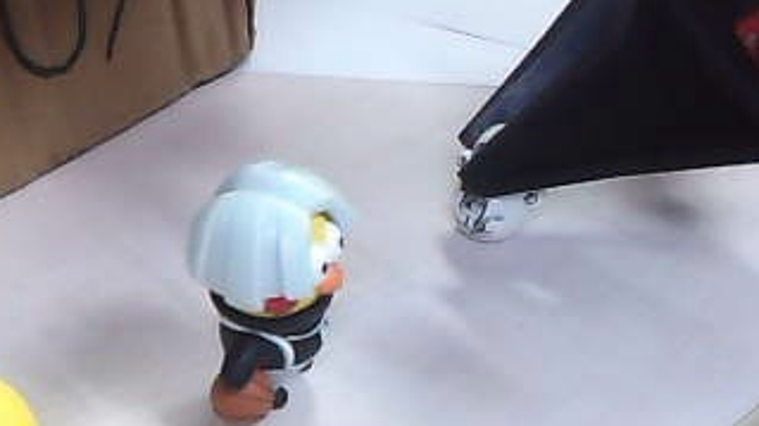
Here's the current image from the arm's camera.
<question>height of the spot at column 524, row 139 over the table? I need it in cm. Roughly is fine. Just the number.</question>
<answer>4</answer>
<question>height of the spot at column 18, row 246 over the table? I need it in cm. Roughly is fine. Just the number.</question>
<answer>0</answer>
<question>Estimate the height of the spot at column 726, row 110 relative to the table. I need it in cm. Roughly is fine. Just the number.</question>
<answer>6</answer>
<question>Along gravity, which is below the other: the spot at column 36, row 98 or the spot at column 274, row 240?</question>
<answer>spot at column 36, row 98</answer>
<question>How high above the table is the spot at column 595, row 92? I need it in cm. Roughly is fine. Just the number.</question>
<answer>6</answer>
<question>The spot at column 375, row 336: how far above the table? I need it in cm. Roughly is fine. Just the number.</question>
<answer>0</answer>
